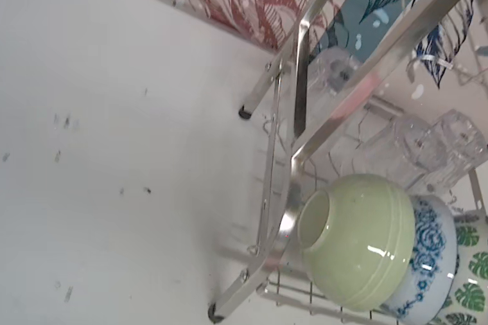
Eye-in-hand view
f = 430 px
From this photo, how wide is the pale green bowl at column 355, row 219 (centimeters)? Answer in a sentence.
The physical width of the pale green bowl at column 355, row 219 comes out to 9 cm.

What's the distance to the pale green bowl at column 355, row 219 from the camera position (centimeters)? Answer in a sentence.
In camera coordinates, the pale green bowl at column 355, row 219 has a depth of 35 cm.

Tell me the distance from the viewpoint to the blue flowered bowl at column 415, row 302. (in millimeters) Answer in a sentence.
In camera coordinates, the blue flowered bowl at column 415, row 302 has a depth of 366 mm.

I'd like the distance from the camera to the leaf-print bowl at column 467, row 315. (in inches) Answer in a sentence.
From the viewpoint of this photo, the leaf-print bowl at column 467, row 315 is 15 in away.

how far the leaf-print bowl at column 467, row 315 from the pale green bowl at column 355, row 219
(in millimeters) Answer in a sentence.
distance from the leaf-print bowl at column 467, row 315 to the pale green bowl at column 355, row 219 is roughly 143 mm

